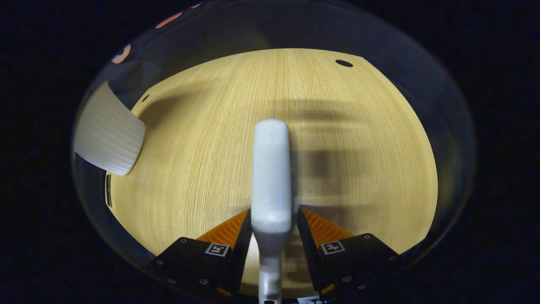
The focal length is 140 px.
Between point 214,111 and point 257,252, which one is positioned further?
point 214,111

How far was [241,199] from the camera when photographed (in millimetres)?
151

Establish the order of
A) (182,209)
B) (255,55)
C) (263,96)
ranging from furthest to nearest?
(255,55) > (263,96) > (182,209)

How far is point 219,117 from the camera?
0.205 meters

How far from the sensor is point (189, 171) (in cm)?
17.4

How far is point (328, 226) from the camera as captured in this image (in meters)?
0.097

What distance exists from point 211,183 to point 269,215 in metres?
0.096

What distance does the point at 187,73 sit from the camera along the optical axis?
329 millimetres

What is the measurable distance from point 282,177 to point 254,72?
0.882ft

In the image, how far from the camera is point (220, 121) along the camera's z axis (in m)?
0.201

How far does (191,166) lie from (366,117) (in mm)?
288

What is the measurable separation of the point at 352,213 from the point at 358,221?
0.057 ft

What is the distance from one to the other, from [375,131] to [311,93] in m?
0.128

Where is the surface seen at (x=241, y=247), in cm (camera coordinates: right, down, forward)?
(-2.4, 8.4, 8.3)

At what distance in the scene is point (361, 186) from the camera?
137 millimetres

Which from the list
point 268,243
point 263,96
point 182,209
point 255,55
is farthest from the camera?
point 255,55

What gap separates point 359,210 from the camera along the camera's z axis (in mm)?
126

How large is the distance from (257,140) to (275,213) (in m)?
0.082

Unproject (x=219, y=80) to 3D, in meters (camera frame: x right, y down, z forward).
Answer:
(-0.119, -0.197, 0.256)

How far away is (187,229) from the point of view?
0.139 meters

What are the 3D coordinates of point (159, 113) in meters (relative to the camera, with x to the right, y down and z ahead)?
(-0.296, -0.126, 0.251)

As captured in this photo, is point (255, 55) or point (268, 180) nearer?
point (268, 180)
